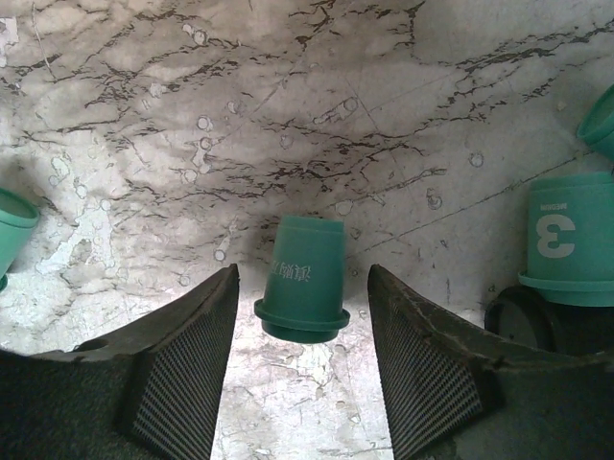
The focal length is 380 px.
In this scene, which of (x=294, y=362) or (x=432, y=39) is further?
(x=294, y=362)

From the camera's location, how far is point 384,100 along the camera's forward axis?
5.70 inches

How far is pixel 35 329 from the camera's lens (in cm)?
17.8

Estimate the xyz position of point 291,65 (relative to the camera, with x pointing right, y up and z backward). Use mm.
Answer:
(-7, 64, -145)

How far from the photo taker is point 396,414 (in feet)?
0.332

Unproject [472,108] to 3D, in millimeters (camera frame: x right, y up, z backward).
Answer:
(62, 47, -143)

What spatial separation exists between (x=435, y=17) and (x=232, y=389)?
17.8 centimetres

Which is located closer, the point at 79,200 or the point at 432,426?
the point at 432,426

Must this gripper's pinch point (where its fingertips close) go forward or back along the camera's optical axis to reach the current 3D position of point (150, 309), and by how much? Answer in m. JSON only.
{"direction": "forward", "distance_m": 0.022}

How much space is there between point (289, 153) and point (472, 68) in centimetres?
7.6

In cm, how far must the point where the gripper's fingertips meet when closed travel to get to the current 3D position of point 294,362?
4.7

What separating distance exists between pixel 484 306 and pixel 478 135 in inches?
2.78

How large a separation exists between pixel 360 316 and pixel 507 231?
70mm

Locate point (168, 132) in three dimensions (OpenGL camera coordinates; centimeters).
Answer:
(-5.8, 4.1, -15.4)

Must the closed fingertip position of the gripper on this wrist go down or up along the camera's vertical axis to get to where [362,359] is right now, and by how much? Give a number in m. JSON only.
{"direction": "down", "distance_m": 0.039}

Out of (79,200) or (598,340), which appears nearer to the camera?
(598,340)

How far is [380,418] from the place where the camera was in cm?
17.3

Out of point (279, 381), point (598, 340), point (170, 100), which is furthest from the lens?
point (279, 381)

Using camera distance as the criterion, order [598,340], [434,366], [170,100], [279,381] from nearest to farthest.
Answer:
[434,366], [598,340], [170,100], [279,381]

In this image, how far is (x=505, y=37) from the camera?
13.7 centimetres

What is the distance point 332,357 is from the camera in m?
0.169

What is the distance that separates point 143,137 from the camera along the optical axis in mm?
155

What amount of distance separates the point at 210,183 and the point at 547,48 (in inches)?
5.44

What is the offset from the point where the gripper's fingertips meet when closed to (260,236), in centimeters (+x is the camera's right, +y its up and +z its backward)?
(-1.5, 1.6, -1.1)

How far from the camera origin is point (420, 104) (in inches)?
5.67

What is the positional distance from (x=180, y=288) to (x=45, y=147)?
3.28 inches

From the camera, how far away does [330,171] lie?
152mm
